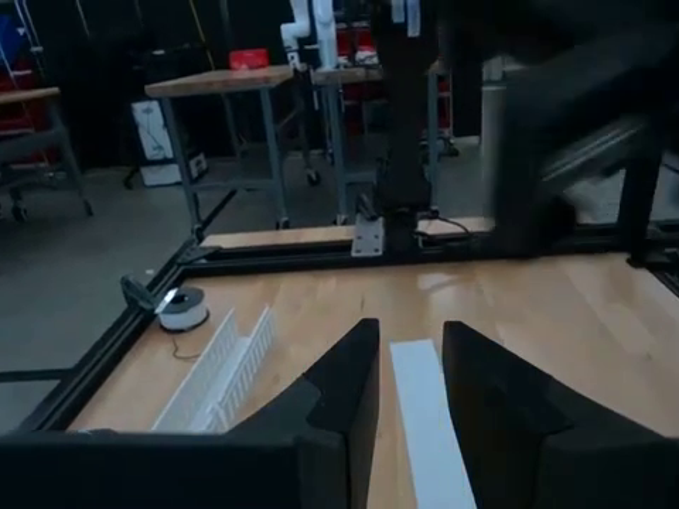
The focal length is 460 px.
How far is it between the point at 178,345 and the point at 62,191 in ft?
15.008

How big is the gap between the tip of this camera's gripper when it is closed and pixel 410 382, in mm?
399

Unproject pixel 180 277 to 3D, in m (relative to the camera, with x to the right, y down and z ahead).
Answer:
(-0.256, 0.038, 0.763)

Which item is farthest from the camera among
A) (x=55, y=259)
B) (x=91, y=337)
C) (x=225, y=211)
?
(x=225, y=211)

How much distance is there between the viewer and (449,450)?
402 mm

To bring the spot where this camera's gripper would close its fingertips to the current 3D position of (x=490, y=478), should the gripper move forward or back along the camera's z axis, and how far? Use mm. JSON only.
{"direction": "back", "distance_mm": 34}

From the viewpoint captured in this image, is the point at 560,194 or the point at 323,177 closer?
the point at 560,194

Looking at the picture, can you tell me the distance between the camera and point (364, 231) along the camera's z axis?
81.2 centimetres

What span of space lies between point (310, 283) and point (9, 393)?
1740mm

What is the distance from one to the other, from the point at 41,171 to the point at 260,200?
1.747 metres

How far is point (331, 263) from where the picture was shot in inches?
29.37

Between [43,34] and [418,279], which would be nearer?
[418,279]

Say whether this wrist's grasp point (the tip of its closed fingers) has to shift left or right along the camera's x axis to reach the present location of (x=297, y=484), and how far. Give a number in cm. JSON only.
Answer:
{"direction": "left", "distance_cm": 2.2}

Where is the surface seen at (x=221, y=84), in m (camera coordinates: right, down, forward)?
(-0.656, -0.956, 2.625)

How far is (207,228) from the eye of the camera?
319.8cm

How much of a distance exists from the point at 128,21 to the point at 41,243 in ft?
6.928

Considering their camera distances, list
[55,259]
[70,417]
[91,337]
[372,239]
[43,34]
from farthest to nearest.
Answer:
[43,34], [55,259], [91,337], [372,239], [70,417]

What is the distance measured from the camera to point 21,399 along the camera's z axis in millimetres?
1811

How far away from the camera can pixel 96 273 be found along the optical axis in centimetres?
276.8

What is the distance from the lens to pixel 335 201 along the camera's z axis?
3.303 meters

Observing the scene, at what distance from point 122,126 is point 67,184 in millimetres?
719

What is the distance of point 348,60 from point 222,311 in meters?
2.319

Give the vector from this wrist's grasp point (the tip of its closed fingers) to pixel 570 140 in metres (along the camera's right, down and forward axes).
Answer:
(0.044, -0.051, 0.010)

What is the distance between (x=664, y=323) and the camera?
524mm

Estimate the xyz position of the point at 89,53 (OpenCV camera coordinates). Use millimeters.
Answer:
(-2182, -1772, 4181)

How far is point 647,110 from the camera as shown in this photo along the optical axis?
0.117 meters

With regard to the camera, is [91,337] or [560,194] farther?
[91,337]
